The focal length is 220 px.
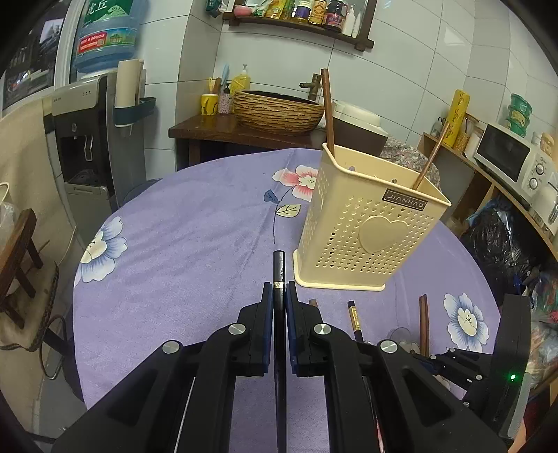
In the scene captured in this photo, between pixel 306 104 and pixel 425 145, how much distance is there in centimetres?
91.8

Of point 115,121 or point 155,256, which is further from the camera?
point 115,121

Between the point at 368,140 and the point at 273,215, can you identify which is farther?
the point at 368,140

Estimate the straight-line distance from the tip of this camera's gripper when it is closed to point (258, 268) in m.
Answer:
0.133

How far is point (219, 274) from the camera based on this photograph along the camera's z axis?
242 mm

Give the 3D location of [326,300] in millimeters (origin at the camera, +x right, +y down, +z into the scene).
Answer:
(56, 80, 245)

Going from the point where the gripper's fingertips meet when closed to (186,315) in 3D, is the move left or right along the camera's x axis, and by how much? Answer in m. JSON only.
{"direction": "left", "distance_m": 0.096}

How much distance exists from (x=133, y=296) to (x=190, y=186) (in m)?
0.233

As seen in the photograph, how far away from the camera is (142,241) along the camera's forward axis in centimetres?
24.9

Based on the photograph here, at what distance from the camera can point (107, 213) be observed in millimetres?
635

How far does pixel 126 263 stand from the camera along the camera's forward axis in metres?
0.218

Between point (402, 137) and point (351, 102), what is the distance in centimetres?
39.0

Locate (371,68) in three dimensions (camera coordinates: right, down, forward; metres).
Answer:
(0.490, -0.886, 0.813)

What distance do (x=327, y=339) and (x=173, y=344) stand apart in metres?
0.058

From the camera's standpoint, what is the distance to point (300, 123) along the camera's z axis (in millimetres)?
711

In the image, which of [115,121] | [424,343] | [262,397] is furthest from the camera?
[115,121]

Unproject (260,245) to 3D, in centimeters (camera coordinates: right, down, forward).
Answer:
(-2.6, 1.6, 28.9)

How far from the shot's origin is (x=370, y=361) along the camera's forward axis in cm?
6.1

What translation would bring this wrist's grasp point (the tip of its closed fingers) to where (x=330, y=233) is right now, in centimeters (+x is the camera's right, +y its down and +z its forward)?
(4.8, -3.5, 6.9)

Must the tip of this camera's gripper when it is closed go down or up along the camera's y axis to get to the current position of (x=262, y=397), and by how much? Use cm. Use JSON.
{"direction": "down", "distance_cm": 11.0}

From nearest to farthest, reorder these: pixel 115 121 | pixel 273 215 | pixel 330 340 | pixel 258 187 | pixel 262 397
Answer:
pixel 330 340 → pixel 262 397 → pixel 273 215 → pixel 258 187 → pixel 115 121

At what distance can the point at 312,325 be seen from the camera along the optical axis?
0.081 metres

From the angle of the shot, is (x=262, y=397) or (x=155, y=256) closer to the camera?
(x=262, y=397)

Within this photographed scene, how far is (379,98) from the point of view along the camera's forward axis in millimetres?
923

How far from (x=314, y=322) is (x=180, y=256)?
215 mm

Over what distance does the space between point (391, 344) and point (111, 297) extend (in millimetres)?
261

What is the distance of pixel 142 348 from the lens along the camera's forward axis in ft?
0.502
